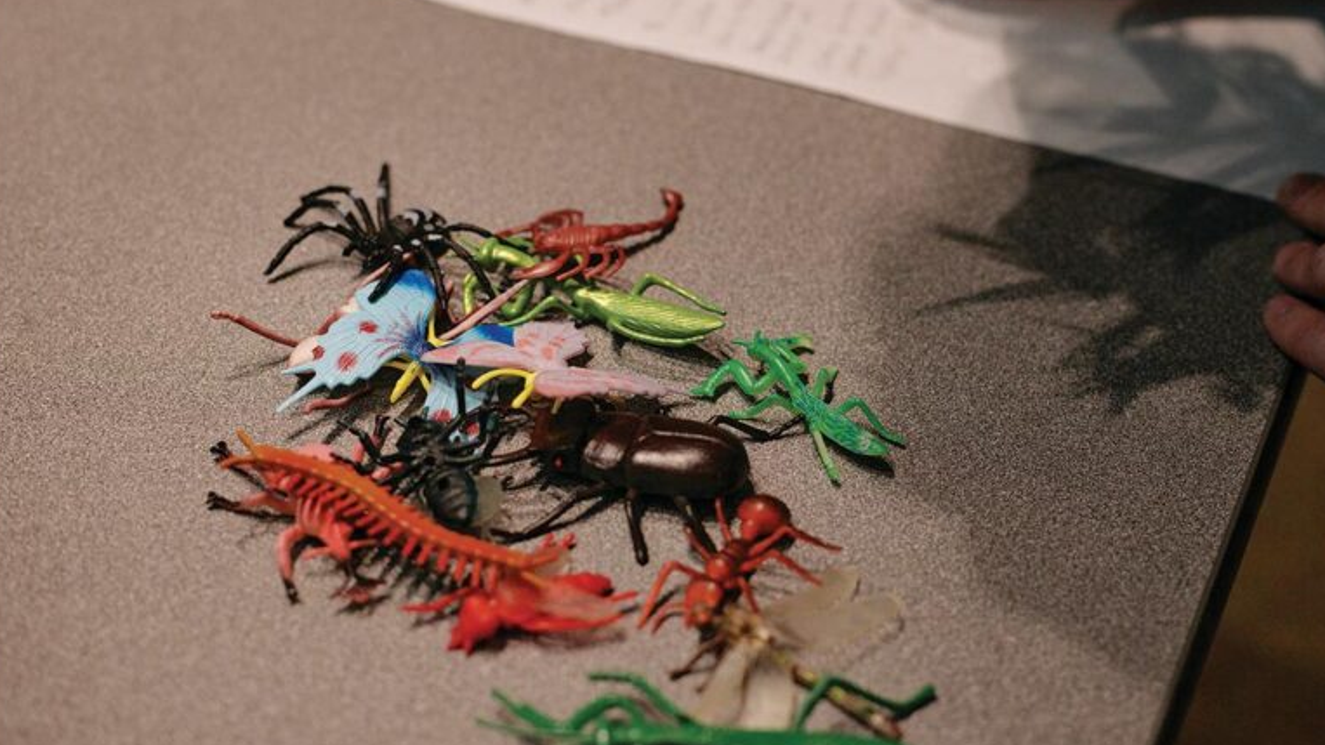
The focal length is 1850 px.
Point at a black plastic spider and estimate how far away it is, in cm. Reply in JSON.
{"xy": [381, 235], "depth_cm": 43.6}
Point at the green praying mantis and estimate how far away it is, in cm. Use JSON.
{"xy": [599, 301], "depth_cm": 42.3}
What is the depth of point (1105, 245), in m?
0.465
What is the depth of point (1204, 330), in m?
0.442
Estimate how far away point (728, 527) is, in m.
0.385
